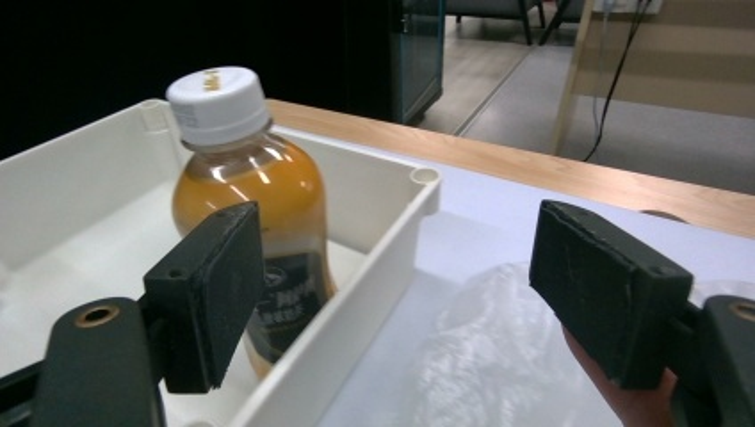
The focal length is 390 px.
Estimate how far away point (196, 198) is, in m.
0.140
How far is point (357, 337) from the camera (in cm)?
20.6
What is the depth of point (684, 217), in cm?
32.8
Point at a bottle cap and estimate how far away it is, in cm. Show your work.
Pixel: (216, 96)
Edge pixels: (177, 117), (263, 92)
Span in the image = sqrt((263 - 177)**2 + (117 - 92)**2) = 90 px
True span ~ 2.9 cm
Depth = focal length * true span / span in the image = 390 * 2.9 / 90 = 12.6 cm
